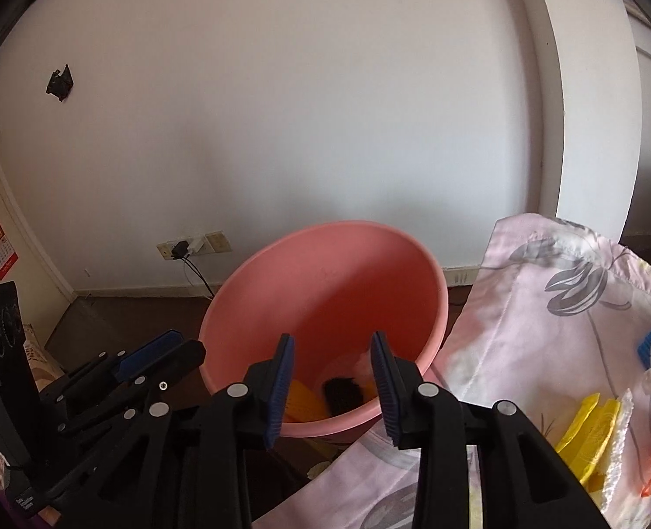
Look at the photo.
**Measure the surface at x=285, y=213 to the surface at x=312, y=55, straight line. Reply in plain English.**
Straight-line distance, the surface at x=285, y=213 to the surface at x=312, y=55: 45.6 cm.

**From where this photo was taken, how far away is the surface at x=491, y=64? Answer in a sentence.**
Along the camera's viewing axis, the surface at x=491, y=64 is 36.7 cm out.

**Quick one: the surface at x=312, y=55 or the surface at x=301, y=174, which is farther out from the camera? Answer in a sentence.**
In this photo, of the surface at x=301, y=174 and the surface at x=312, y=55, the more distant one is the surface at x=301, y=174.

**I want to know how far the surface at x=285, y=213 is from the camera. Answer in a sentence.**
The z-distance from the camera to the surface at x=285, y=213 is 78.5 cm.

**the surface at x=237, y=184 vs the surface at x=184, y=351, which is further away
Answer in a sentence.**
Measured from the camera, the farther of the surface at x=237, y=184 and the surface at x=184, y=351 is the surface at x=237, y=184.

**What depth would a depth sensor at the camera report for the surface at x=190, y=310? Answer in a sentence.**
The distance between the lens and the surface at x=190, y=310 is 116.8 cm.

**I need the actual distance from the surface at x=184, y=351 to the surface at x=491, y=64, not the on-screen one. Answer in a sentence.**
The distance separating the surface at x=184, y=351 and the surface at x=491, y=64 is roughly 68.1 cm.

